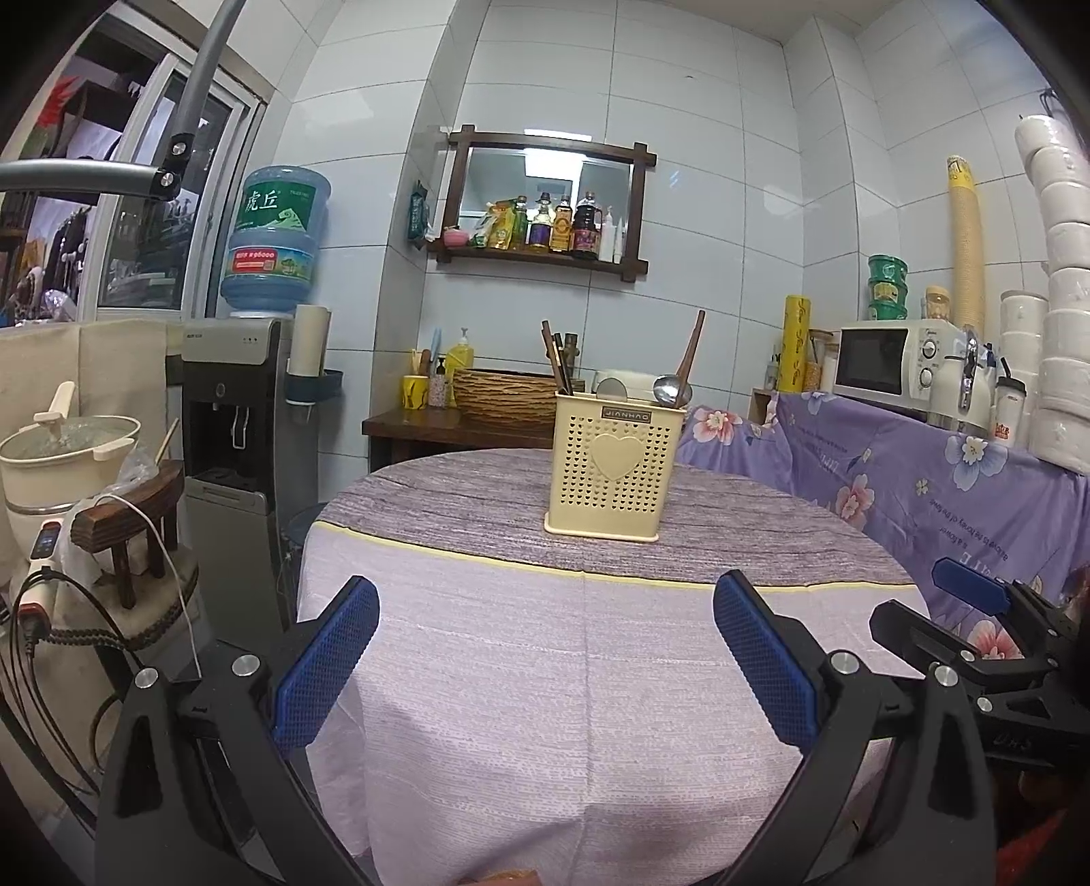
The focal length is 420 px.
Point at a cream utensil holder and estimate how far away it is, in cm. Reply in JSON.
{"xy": [614, 450], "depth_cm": 44.0}
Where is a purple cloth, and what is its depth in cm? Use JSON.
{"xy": [887, 487], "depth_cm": 71.0}
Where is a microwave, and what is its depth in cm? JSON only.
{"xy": [891, 361], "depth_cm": 82.8}
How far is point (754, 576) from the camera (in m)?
0.39
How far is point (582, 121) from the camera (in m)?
1.23
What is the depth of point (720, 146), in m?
1.25
